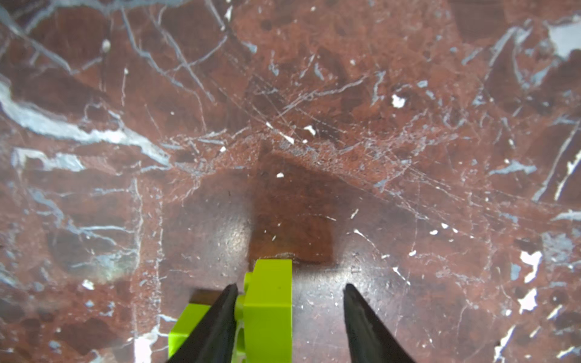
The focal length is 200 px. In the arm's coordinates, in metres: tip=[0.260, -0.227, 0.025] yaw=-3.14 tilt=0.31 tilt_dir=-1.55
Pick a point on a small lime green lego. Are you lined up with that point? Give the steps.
Small lime green lego: pixel (267, 301)
Spot straight below the gripper: (287, 298)
Error right in the image ≈ -0.008 m
Error up in the image ≈ 0.010 m
Image right, in the arm's axes = (cos(yaw), sin(yaw)) = (cos(-3.14), sin(-3.14)) = (-1.000, -0.002)
Image up, in the arm's axes = (-sin(yaw), cos(yaw)) = (0.002, -1.000)
Move = error right × image right + error up × image up = -0.008 × (-1.000, -0.002) + 0.010 × (0.002, -1.000) = (0.008, -0.010) m
New position = tip + move = (0.260, -0.227) + (0.008, -0.010) = (0.268, -0.237) m
Length of the move = √(0.008² + (-0.010)²) = 0.013 m
Lined up (within 0.02 m)? 0.013 < 0.02, so yes
